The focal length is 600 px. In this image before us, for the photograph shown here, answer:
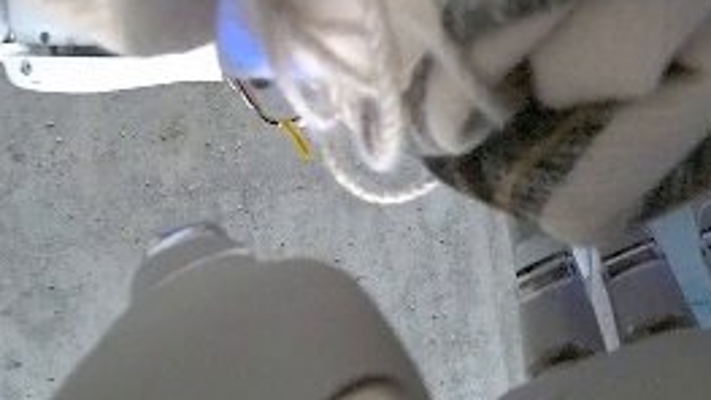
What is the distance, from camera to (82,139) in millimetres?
773

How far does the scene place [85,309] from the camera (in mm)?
782

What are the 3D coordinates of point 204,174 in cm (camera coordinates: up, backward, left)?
(3.0, -81.0, 17.2)

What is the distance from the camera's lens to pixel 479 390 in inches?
36.77

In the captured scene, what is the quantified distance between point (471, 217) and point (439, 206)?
0.06 meters

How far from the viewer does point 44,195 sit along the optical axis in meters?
0.77

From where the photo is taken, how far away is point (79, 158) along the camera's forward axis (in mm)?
774

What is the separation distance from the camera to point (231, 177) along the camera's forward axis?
2.689 ft

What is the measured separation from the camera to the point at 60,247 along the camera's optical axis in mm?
773

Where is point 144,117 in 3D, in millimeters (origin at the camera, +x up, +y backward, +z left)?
(90, -790, 232)

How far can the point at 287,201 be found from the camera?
84.0 cm

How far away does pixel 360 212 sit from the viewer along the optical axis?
0.87 metres

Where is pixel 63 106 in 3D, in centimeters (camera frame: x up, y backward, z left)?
(9.6, -76.7, 30.6)
